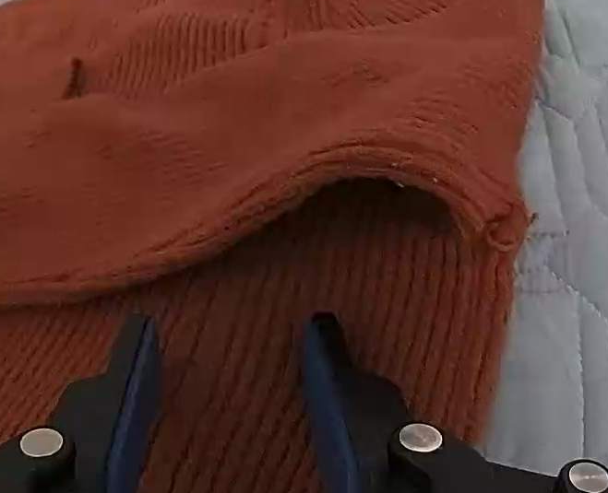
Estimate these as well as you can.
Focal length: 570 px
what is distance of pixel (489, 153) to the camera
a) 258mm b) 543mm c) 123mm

c

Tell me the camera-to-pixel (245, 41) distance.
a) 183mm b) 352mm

a

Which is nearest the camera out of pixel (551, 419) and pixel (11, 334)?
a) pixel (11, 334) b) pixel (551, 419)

b

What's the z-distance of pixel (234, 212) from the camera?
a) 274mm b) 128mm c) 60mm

b

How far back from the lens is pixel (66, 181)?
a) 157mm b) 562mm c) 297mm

a

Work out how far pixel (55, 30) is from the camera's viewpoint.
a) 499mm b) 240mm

b

